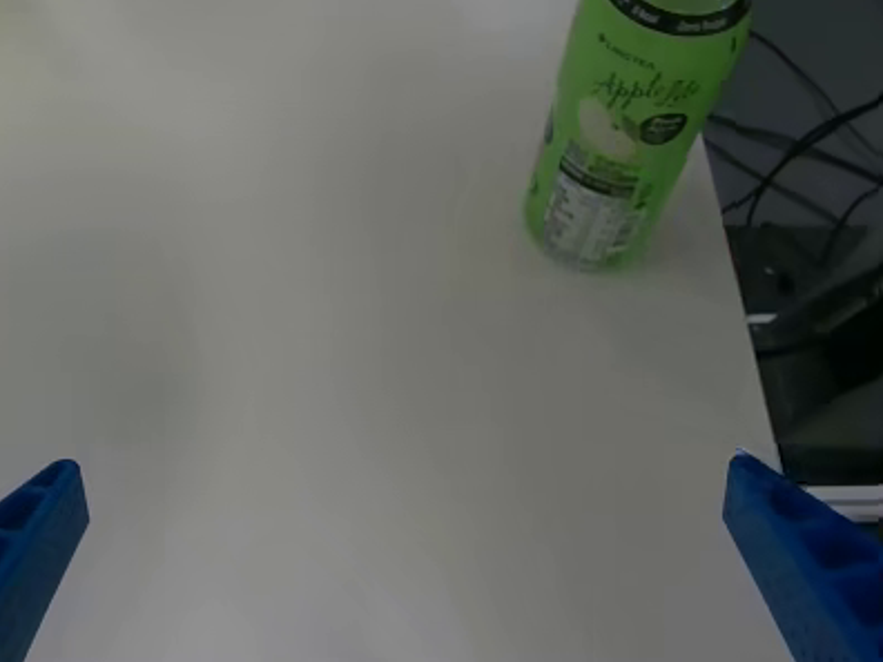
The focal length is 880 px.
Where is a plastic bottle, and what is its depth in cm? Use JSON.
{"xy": [658, 34], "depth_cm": 30.5}
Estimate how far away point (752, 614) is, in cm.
35.4
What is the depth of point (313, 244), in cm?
44.3
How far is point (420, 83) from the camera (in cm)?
50.3
